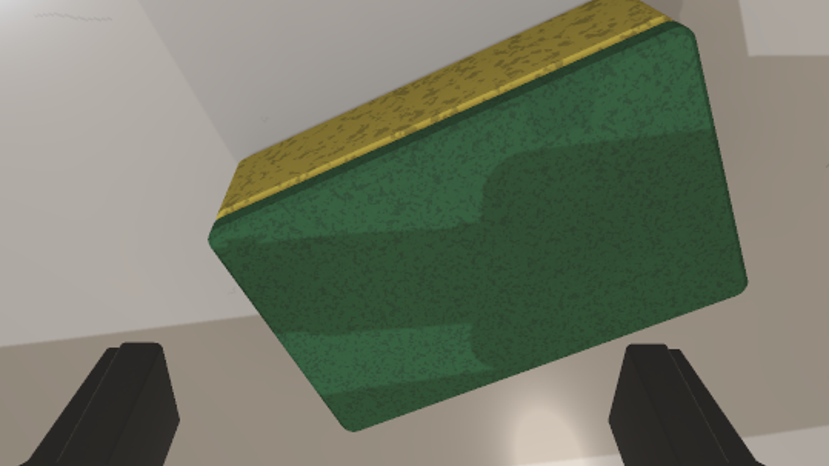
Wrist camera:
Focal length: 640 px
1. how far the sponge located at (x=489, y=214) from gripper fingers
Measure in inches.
1.3 inches.
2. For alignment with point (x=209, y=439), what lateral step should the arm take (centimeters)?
Left: 5.4 centimeters.
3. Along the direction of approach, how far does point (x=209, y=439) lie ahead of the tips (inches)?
2.0 inches.
